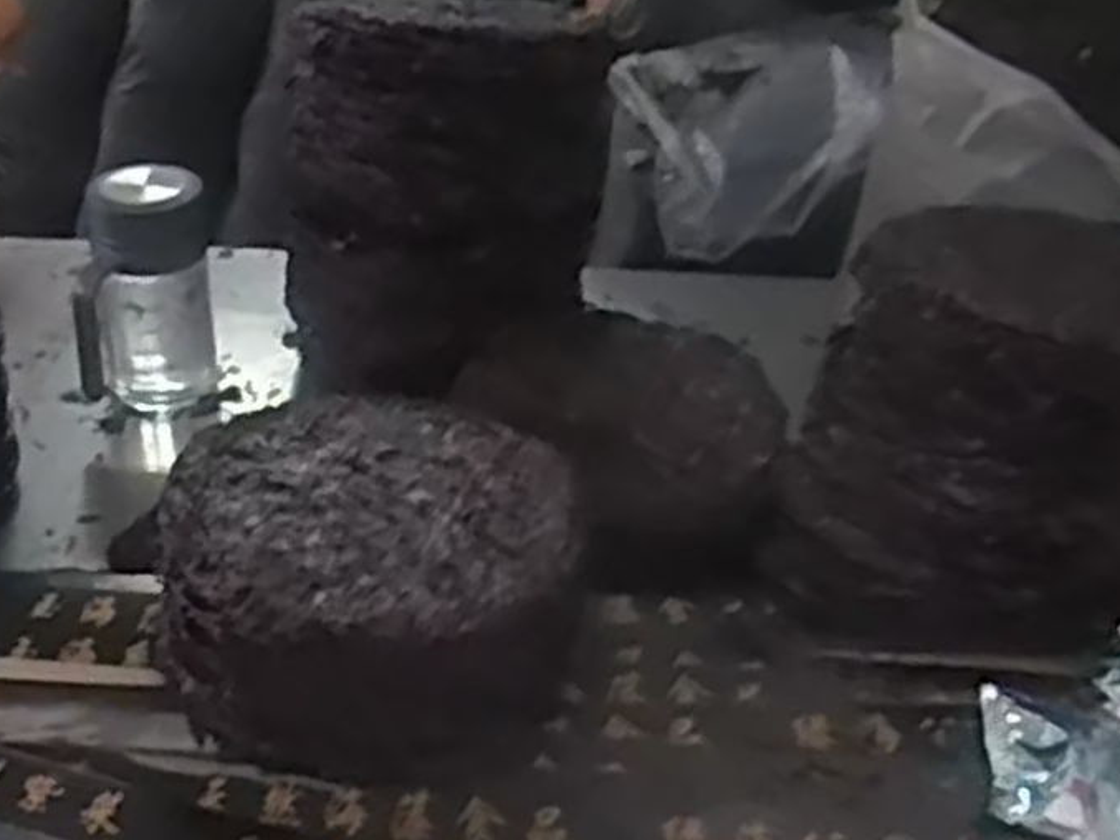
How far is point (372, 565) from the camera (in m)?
0.625
